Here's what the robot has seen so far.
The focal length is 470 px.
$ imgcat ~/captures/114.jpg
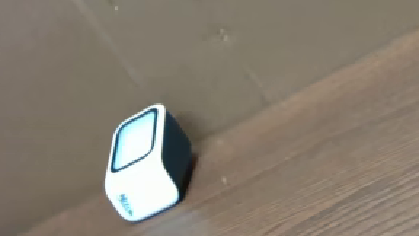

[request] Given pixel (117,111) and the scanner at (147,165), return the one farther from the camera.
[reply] Pixel (117,111).
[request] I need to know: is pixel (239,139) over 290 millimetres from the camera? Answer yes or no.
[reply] Yes.
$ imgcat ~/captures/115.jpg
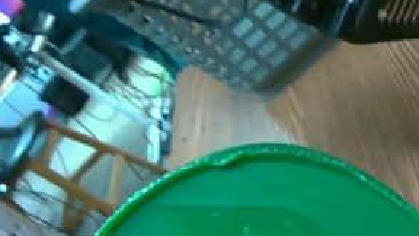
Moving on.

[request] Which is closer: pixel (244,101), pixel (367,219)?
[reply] Pixel (367,219).
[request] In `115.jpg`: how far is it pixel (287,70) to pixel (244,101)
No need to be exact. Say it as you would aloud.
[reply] One hundred fourteen millimetres.
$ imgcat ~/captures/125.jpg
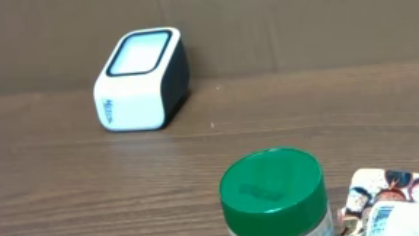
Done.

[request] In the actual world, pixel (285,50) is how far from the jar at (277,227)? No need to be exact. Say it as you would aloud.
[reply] Three hundred ninety-eight millimetres.
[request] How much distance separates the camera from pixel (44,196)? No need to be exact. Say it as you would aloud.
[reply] Five hundred eleven millimetres.
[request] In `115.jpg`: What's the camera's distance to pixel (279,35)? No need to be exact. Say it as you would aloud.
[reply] Five hundred ninety-three millimetres.
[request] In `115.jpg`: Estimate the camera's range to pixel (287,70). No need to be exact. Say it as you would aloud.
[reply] Six hundred thirty-three millimetres.
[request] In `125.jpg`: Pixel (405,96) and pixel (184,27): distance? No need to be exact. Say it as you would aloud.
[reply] Three hundred twenty millimetres.
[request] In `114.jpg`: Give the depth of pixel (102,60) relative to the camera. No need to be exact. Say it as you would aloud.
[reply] Six hundred eighty-six millimetres.
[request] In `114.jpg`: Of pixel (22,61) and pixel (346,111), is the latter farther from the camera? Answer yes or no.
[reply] No.
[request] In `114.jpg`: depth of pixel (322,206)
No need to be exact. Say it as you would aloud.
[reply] Four hundred twelve millimetres.
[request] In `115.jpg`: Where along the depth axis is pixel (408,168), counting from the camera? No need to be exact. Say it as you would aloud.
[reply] Four hundred twenty-eight millimetres.
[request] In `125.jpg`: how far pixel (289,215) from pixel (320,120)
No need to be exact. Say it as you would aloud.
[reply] Two hundred fifty-one millimetres.
